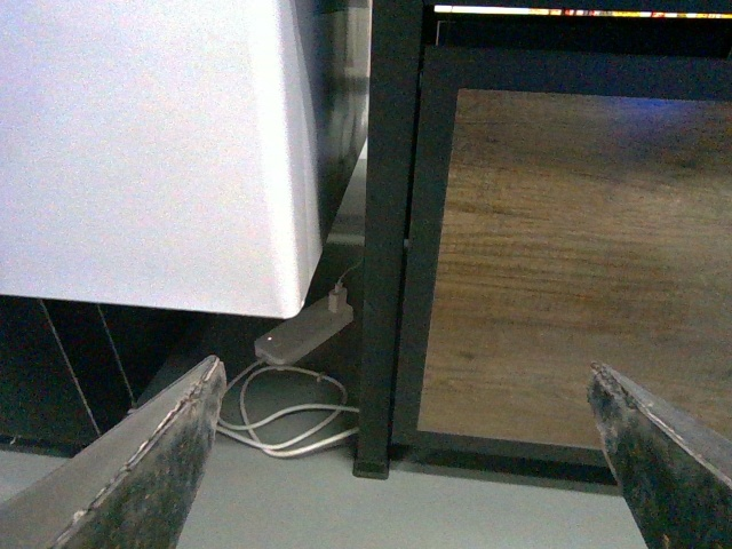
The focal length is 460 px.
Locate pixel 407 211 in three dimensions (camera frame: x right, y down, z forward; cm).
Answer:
(4.0, -6.4, 42.8)

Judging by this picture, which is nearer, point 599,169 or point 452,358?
point 599,169

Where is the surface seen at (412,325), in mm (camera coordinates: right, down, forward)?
(51, 49, 496)

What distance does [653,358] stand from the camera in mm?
484

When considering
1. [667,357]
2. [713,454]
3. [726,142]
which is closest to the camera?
[713,454]

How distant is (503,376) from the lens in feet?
1.72

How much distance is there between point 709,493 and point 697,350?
50.4 centimetres

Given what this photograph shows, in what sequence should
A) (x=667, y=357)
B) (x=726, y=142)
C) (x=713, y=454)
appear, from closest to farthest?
(x=713, y=454), (x=726, y=142), (x=667, y=357)

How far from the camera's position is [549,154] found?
381 mm

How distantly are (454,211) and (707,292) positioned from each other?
26.2 cm

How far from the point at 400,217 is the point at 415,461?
43.9 cm

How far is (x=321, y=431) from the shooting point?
74.5 centimetres

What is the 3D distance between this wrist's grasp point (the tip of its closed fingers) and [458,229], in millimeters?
340

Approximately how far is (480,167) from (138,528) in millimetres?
374

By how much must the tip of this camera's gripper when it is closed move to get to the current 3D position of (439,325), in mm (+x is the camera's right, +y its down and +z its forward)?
(71, 28, 391)

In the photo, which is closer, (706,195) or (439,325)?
(706,195)

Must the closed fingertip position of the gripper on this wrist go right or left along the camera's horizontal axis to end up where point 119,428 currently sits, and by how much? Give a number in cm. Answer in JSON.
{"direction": "left", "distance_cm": 4.9}

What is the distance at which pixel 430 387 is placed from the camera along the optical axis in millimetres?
547

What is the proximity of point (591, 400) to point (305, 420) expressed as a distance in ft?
2.34

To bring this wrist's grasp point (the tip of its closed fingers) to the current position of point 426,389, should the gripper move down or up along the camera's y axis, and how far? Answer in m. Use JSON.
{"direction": "down", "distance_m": 0.111}

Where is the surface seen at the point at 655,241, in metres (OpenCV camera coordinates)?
(0.266, -0.035, 0.414)

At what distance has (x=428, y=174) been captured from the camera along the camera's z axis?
1.303 feet

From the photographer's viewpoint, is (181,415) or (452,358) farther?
(452,358)

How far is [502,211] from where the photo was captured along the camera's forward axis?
411mm

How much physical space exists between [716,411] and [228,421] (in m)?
0.68

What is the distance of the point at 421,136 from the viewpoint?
37.9cm

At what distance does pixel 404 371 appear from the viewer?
536 mm
